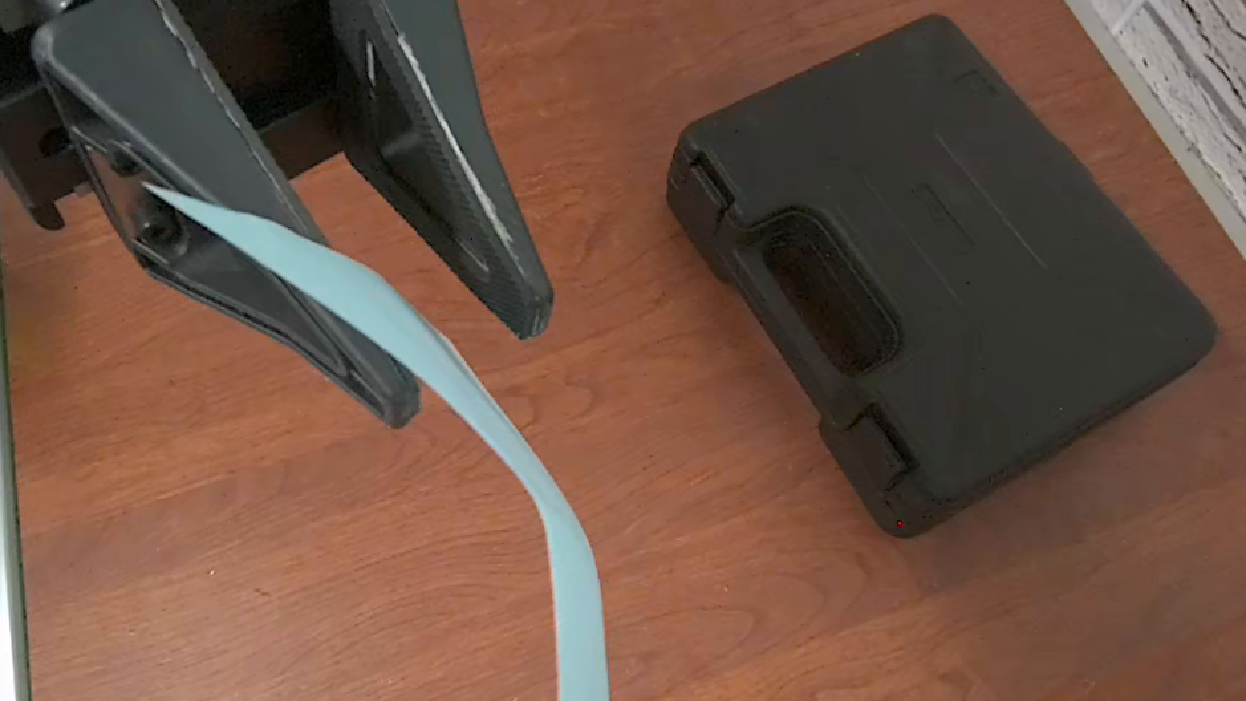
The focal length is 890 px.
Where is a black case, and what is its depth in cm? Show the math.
Location: (973, 311)
Edge pixels: (813, 69), (1061, 446)
Span in pixels = sqrt((1061 - 813)**2 + (446 - 69)**2) = 451 px
Actual span ~ 22.6 cm
Distance from the camera = focal length * actual span / span in pixels = 890 * 22.6 / 451 = 44.6 cm
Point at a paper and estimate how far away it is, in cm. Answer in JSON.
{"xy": [301, 260], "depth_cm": 14.7}
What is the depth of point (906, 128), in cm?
48.2
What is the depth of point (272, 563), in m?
0.456
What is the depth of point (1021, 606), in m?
0.456
